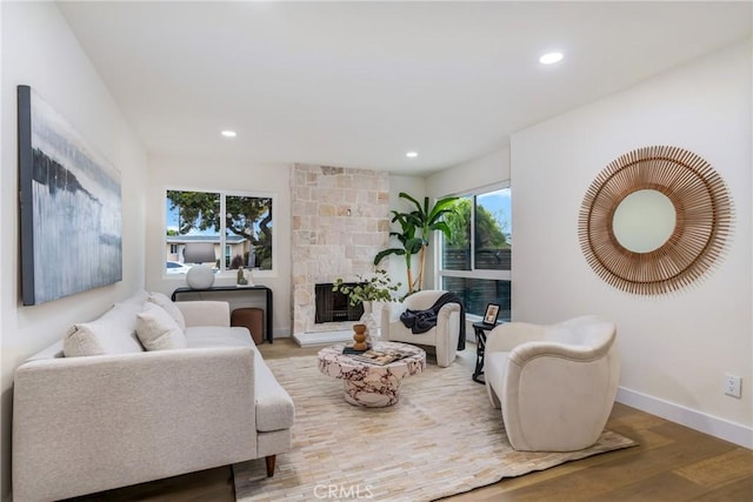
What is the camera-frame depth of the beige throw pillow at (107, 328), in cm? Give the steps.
Edge pixels: (62, 350), (140, 344)
Real span across the view ≈ 37.0 cm
Span in the image = √((140 − 62)² + (350 − 344)²) = 78 px
Focal length ≈ 390 px
Distance from the camera = focal length × real span / span in the image = 390 × 37.0 / 78 = 185.0 cm
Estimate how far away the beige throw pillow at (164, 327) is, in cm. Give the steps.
Edge pixels: (135, 330), (183, 331)
Real span across the view ≈ 27.8 cm
Span in the image = √((183 − 135)² + (331 − 330)²) = 48 px
Distance from the camera = focal length × real span / span in the image = 390 × 27.8 / 48 = 225.9 cm
